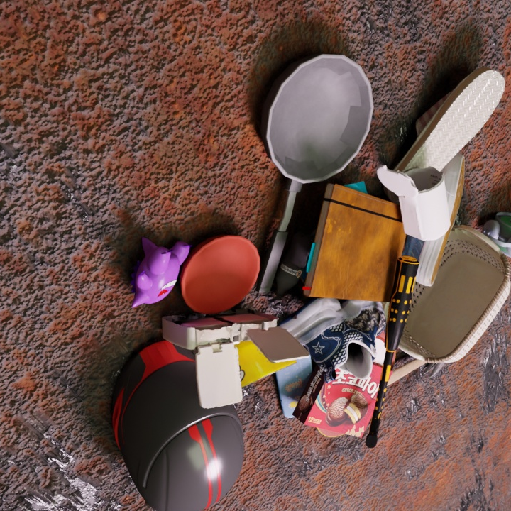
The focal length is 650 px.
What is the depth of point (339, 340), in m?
0.99
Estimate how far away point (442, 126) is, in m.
1.04
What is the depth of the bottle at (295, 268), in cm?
99.3
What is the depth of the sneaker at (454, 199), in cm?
113.0
